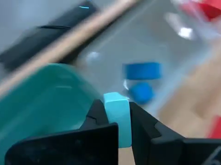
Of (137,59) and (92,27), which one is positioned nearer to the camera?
(92,27)

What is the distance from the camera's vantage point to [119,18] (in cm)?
27.8

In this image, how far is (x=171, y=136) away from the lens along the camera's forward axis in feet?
0.205

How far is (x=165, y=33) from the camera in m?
0.292

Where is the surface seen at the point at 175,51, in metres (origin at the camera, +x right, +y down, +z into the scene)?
(0.134, -0.064, 0.302)

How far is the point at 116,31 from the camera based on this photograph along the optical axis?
29.2 centimetres

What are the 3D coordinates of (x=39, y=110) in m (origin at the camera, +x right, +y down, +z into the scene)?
(-0.115, 0.046, 0.244)

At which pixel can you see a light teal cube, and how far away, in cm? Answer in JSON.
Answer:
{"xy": [117, 117], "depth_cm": 8.9}

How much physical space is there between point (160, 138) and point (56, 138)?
0.135 feet

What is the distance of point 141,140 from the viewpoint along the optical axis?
0.074 meters

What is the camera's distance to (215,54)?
36.6cm

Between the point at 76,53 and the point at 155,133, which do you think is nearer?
the point at 155,133

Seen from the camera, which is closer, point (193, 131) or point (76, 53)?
point (76, 53)

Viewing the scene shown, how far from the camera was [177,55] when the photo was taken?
30.4 cm

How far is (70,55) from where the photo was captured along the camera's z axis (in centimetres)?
25.6

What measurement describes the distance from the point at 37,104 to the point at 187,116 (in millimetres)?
305

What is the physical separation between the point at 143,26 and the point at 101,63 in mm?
120

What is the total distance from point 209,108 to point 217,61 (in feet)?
0.405
